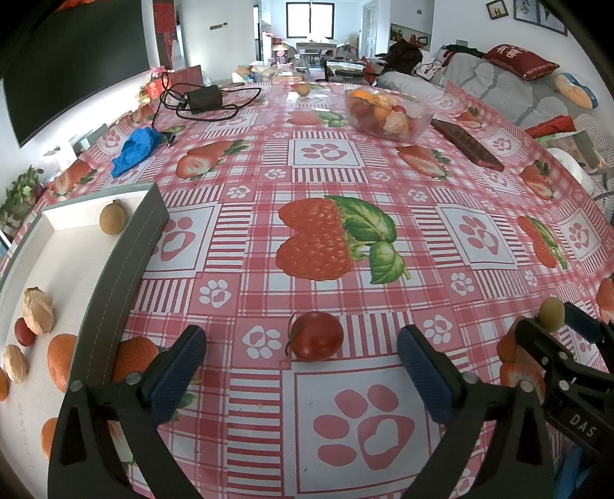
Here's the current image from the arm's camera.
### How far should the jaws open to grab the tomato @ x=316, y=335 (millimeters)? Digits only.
24

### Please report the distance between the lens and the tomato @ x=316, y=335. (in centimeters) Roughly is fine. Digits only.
10

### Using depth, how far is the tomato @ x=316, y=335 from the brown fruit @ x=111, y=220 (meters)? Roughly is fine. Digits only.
0.18

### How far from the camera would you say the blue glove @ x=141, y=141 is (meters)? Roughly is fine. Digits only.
0.25

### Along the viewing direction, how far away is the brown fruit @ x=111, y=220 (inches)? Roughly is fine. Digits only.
6

